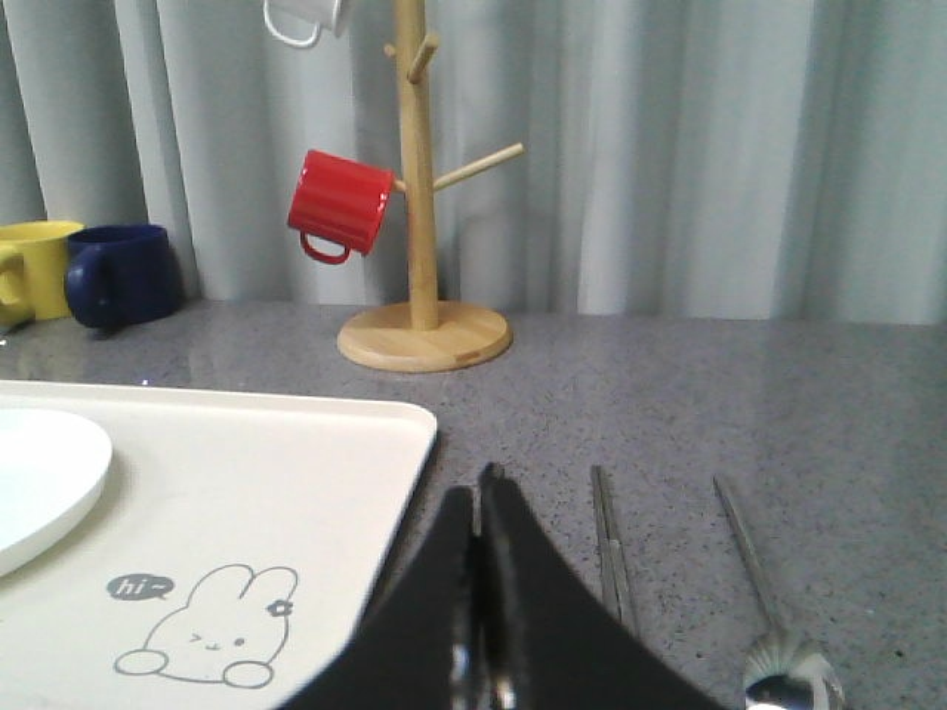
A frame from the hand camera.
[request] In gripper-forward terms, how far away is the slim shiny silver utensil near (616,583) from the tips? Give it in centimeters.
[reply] 18 centimeters
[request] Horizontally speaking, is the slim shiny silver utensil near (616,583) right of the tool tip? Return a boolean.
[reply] true
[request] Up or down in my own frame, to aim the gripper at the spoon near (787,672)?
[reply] down
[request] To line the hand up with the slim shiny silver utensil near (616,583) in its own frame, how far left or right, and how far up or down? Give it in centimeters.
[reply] right by 7 centimeters and down by 16 centimeters
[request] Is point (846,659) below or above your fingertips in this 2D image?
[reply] below
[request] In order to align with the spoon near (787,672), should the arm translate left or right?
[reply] right
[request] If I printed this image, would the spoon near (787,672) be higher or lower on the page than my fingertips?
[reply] lower
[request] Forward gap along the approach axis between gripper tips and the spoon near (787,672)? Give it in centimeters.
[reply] 13 centimeters
